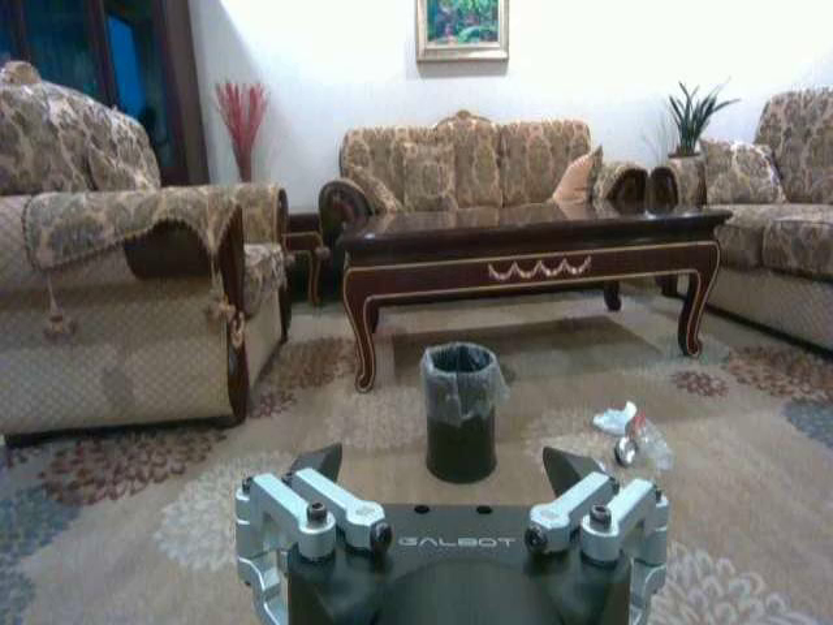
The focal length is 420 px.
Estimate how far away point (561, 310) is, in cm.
267.1
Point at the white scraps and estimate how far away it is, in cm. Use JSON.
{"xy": [617, 421], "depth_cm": 143.2}
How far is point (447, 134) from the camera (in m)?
3.394
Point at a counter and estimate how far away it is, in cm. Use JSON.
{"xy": [527, 251], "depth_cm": 177.5}
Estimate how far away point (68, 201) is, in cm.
132.1
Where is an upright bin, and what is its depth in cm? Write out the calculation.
Pixel: (461, 410)
Endpoints: (426, 414), (496, 410)
Size in the image = √((496 − 426)² + (414 − 410)²) = 70 px
Physical size ≈ 20.8 cm
Distance from the camera = focal length × physical size / size in the image = 420 × 20.8 / 70 = 124.8 cm
